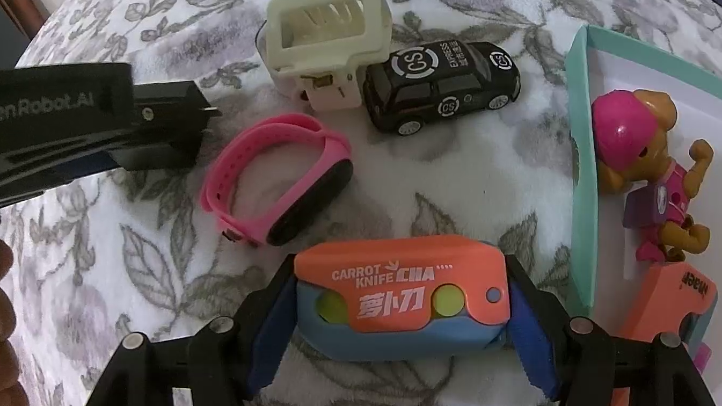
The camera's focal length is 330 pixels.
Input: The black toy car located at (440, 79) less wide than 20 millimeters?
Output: no
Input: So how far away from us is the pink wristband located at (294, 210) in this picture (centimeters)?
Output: It's 11.7 centimeters away.
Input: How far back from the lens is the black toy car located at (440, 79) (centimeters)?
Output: 12.8 centimeters or so.
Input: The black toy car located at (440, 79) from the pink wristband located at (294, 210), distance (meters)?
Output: It comes to 0.076 meters.
